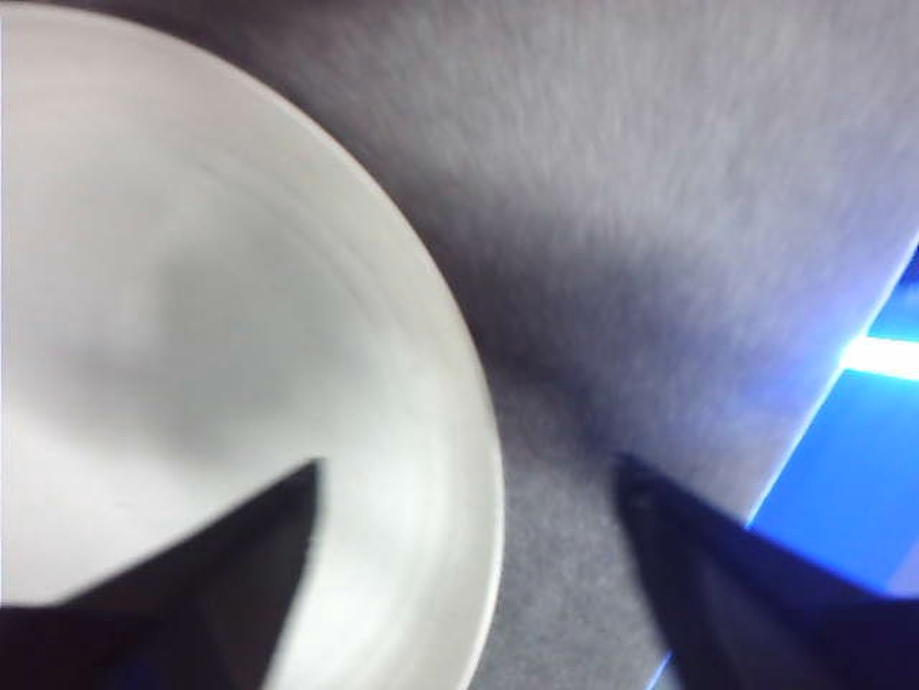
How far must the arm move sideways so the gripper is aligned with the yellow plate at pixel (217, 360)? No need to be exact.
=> Left by 6cm
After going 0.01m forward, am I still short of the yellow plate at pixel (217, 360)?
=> Yes
